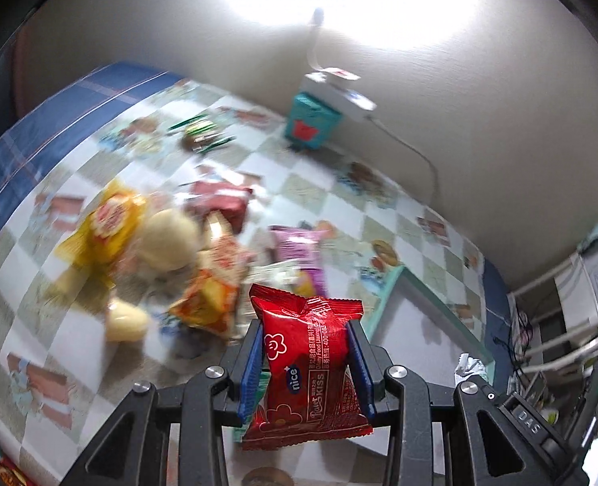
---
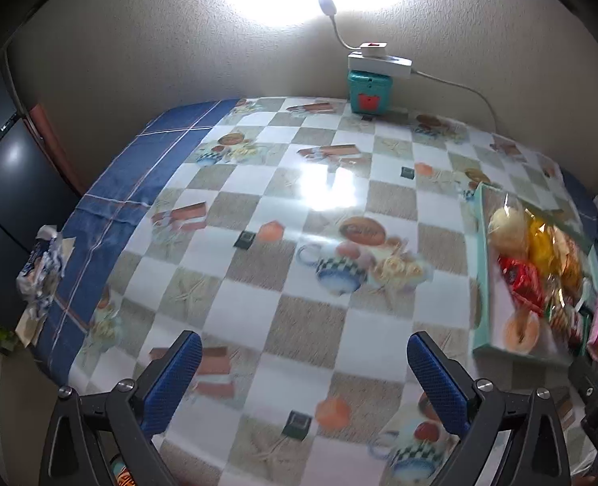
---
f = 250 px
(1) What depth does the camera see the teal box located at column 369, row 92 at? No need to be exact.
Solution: approximately 0.38 m
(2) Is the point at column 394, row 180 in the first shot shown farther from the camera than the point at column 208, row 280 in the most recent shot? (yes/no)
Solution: yes
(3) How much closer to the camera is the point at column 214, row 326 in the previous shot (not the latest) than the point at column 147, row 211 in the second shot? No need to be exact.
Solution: 0.14 m
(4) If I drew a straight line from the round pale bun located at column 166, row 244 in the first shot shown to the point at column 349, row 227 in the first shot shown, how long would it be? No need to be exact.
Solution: approximately 0.25 m
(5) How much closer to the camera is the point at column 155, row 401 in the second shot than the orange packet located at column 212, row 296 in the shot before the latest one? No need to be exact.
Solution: 0.13 m
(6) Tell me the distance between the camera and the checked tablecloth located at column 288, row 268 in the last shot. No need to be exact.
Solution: approximately 0.25 m
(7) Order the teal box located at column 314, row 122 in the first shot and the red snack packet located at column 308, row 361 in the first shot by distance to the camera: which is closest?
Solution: the red snack packet
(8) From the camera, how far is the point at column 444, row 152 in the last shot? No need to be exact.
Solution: approximately 0.35 m
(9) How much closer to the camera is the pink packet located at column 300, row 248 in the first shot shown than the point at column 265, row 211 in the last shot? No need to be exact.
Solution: 0.05 m
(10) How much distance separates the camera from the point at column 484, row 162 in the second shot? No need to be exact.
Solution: approximately 0.34 m
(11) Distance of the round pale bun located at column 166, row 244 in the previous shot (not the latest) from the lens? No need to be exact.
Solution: approximately 0.20 m
